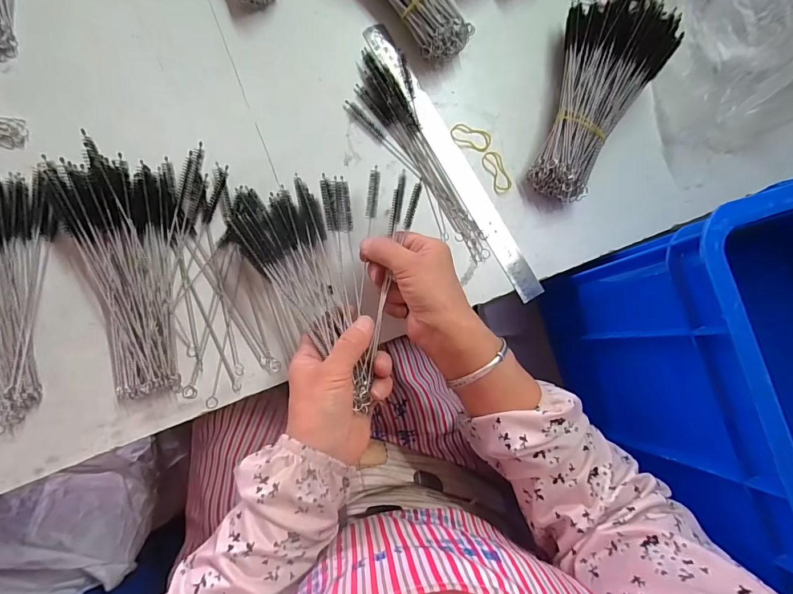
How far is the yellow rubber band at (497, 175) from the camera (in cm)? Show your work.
Edges: (488, 151), (505, 193)
Physical span ≈ 4.8 cm
Span in pixels = √((505 − 488)² + (193 − 151)²) = 45 px
Focal length ≈ 410 px
Depth = focal length × physical span ÷ span in pixels = 410 × 4.8 ÷ 45 = 43.7 cm
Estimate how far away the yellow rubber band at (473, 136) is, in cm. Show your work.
Edges: (450, 131), (490, 144)
Physical span ≈ 4.5 cm
Span in pixels = √((490 − 450)² + (144 − 131)²) = 42 px
Depth = focal length × physical span ÷ span in pixels = 410 × 4.5 ÷ 42 = 43.9 cm
